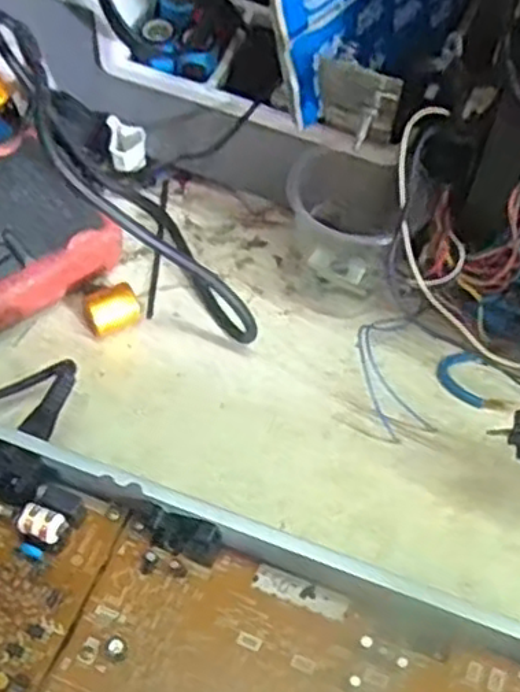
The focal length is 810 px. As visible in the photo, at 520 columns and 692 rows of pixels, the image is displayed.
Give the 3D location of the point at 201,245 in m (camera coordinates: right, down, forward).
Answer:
(-0.035, -0.055, 0.472)

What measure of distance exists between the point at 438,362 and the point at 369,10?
163 millimetres

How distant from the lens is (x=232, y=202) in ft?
1.611

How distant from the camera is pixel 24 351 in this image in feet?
1.363

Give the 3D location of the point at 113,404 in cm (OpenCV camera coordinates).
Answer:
(-7.5, 3.0, 40.5)

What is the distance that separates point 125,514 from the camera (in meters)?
0.348

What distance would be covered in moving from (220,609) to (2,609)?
9.3 centimetres

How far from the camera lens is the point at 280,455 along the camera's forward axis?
0.394m

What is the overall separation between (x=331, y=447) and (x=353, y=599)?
0.277 feet

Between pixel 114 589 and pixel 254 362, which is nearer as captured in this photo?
pixel 114 589

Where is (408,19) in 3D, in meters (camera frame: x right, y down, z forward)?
(0.064, -0.143, 0.407)

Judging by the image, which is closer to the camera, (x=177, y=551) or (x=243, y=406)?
(x=177, y=551)

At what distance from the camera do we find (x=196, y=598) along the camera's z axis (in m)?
0.330

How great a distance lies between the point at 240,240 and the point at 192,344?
0.254ft

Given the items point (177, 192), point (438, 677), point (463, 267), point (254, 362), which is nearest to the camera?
point (438, 677)

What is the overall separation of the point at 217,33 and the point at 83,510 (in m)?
0.257

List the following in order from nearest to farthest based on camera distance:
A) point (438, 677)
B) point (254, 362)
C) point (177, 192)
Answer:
point (438, 677) < point (254, 362) < point (177, 192)

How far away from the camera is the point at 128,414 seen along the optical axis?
40.3 cm

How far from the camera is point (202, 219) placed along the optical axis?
0.482m

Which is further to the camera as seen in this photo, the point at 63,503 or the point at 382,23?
the point at 382,23

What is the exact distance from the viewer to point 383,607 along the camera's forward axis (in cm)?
33.3

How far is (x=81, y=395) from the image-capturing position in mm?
408

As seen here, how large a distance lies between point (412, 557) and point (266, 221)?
21.4 cm
